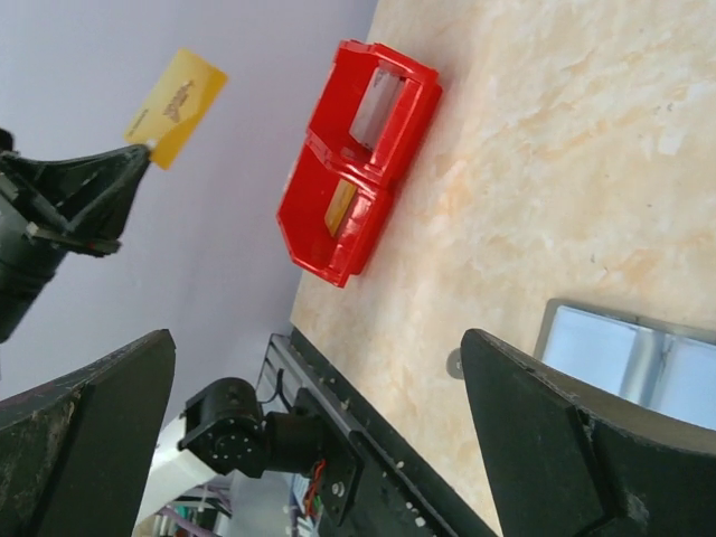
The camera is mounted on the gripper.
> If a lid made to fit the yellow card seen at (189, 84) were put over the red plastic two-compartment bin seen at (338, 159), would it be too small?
yes
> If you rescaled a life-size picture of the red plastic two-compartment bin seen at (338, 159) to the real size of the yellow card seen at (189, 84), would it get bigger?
no
